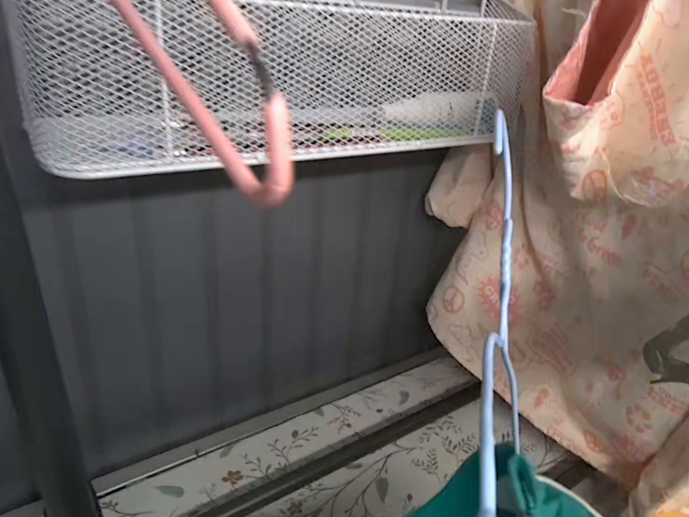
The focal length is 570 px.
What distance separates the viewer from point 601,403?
570 millimetres

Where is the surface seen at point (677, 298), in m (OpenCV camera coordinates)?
(0.310, 0.035, 0.473)

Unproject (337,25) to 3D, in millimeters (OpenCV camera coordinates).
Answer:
(-1, -159, 428)

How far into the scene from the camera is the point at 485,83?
51.7cm

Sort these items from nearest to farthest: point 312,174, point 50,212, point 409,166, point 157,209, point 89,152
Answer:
point 89,152 < point 50,212 < point 157,209 < point 312,174 < point 409,166

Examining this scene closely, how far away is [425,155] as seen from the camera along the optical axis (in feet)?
2.222

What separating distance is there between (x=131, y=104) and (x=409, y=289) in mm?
463

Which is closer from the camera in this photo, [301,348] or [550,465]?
[550,465]

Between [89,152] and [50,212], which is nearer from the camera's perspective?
[89,152]

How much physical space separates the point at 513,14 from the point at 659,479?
0.444 meters

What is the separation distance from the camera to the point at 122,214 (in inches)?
21.70

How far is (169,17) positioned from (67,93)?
2.73 inches

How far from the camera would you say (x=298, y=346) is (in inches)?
28.47

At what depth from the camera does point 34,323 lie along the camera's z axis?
30.9 cm

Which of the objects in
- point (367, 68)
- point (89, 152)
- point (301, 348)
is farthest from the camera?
point (301, 348)

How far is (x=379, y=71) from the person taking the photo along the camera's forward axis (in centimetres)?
46.6

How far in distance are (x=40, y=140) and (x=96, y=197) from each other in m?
0.151

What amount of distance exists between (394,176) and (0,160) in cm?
44.8

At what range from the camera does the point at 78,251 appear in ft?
1.804

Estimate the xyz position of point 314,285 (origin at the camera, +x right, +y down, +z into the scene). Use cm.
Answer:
(-2.7, 2.9, 69.0)

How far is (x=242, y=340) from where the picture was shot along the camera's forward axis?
2.229ft

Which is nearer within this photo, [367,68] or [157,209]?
[367,68]

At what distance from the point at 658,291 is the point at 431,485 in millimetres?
320
